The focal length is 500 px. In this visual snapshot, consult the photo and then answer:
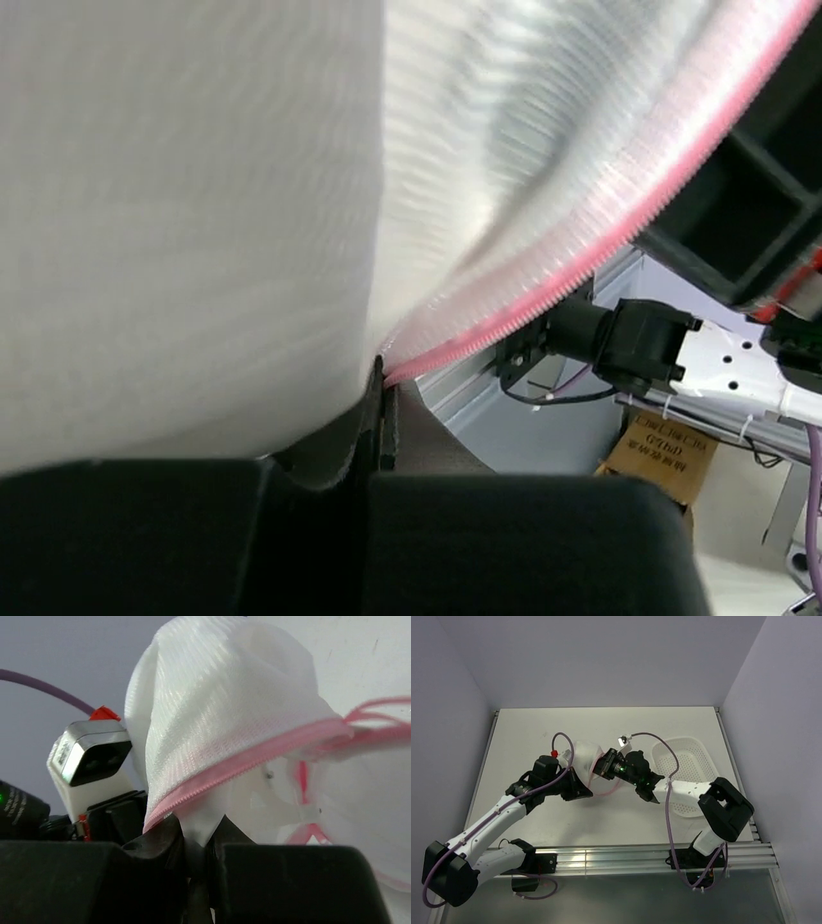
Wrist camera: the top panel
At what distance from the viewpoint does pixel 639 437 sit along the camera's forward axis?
0.86m

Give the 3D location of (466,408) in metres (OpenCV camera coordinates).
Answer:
(0.054, 0.094, 0.484)

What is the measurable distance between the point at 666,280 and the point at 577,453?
29.5 cm

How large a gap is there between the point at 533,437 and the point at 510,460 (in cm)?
5.1

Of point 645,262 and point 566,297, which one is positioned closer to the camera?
point 566,297

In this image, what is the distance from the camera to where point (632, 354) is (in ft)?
1.52

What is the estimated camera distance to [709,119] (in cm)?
9.3

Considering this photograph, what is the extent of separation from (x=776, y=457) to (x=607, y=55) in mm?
833

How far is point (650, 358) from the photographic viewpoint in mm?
455

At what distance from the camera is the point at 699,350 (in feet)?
1.43

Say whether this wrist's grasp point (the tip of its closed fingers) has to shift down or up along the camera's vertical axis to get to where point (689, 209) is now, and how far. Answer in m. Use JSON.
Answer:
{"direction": "up", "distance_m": 0.040}

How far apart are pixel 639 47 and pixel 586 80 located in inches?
0.39

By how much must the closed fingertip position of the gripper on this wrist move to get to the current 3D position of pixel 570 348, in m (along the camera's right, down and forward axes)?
(0.176, 0.021, 0.379)

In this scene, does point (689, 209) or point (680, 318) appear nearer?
point (689, 209)

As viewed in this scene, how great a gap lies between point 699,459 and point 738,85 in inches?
34.74

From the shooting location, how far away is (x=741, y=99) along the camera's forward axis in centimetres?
9.2

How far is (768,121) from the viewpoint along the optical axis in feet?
0.33

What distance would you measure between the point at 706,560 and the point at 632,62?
0.90m

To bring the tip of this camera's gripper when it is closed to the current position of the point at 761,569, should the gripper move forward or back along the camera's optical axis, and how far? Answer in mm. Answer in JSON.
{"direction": "forward", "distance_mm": 567}

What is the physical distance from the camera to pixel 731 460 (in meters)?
0.81

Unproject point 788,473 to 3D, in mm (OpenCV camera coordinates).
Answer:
(571, 244, 748)

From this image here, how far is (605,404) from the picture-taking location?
80.6 cm

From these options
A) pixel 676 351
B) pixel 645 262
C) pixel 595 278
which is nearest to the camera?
pixel 676 351

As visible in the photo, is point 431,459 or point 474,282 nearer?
point 431,459

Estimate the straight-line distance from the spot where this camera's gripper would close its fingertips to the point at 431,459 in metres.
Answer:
0.07

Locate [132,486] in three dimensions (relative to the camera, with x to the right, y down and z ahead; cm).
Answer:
(-1.8, 1.2, 3.3)

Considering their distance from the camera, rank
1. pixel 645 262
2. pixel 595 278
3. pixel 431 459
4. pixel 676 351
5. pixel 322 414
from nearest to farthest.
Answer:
pixel 431 459 < pixel 322 414 < pixel 676 351 < pixel 595 278 < pixel 645 262
